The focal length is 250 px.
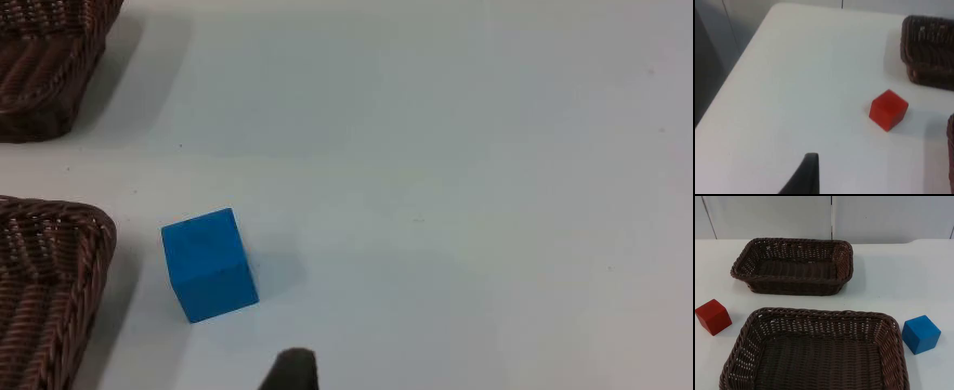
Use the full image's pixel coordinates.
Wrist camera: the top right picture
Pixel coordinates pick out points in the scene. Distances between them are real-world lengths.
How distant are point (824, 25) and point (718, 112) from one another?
379 mm

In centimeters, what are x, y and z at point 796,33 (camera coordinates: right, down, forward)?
(-8.0, -18.5, 68.0)

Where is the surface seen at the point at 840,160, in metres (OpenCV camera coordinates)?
(0.026, 0.104, 0.437)

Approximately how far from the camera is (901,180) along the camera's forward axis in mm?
415

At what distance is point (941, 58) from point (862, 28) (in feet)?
0.739

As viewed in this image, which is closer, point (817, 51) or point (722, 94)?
point (722, 94)

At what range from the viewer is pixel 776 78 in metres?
0.567

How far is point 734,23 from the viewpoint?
2.883ft

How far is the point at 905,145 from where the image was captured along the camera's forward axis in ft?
1.498

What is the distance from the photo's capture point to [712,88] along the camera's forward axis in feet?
3.726

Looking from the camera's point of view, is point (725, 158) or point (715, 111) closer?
point (725, 158)

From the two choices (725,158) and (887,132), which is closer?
(725,158)

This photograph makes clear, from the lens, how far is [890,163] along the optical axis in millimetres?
434

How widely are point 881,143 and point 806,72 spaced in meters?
0.240

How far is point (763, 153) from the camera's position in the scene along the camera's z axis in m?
0.444

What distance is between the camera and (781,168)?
42.3cm

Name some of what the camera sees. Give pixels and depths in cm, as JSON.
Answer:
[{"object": "red cube", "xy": [889, 110], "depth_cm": 45.2}]

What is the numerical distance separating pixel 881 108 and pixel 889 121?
2.8cm
